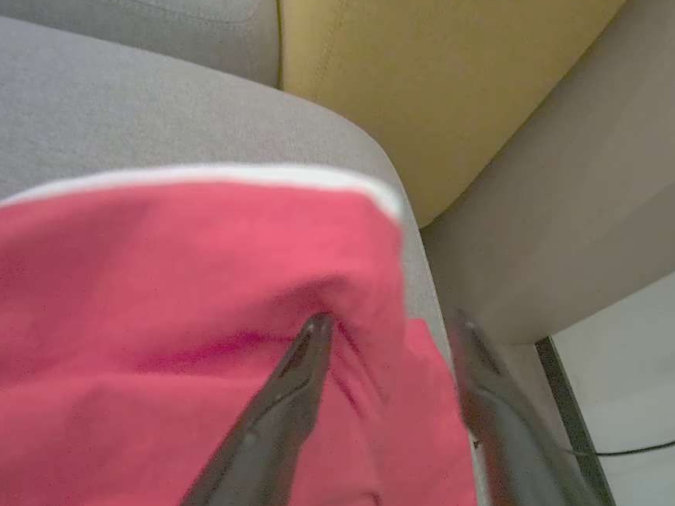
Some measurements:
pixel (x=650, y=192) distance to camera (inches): 13.7
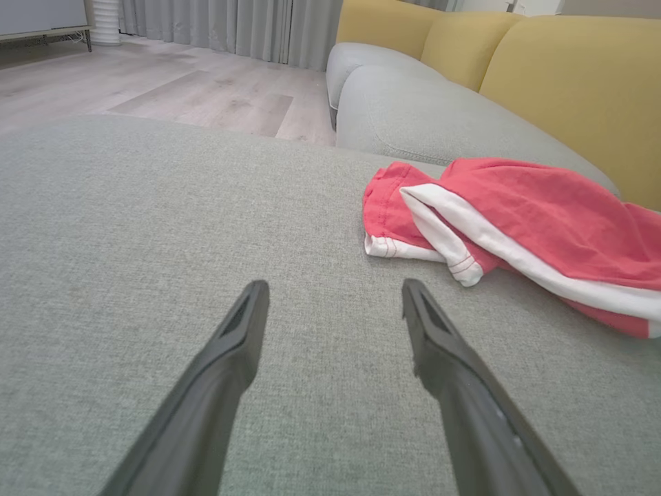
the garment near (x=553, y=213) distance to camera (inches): 9.5
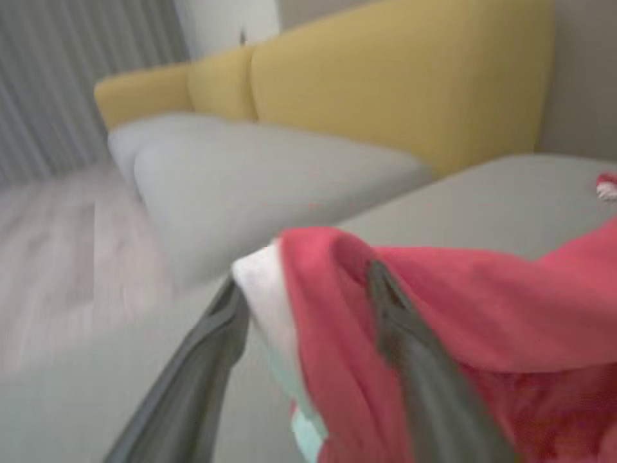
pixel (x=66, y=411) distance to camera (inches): 8.5
